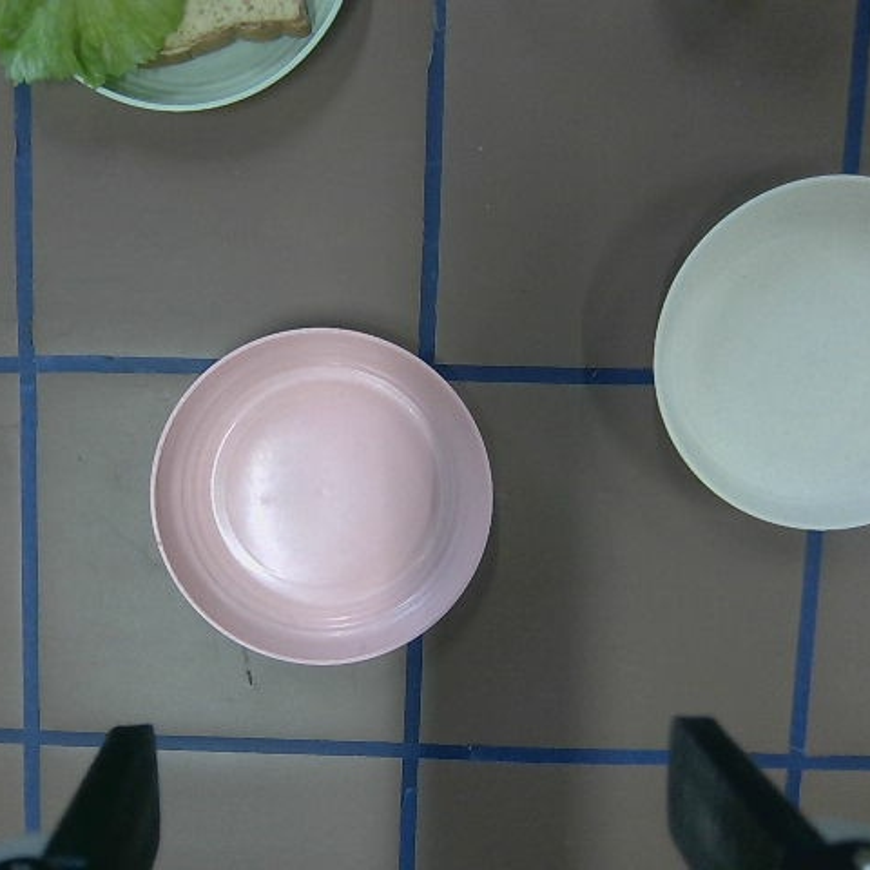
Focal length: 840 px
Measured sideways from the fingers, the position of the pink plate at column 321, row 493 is 2.8 cm to the left.
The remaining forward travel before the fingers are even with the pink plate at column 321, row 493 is 35.6 cm.
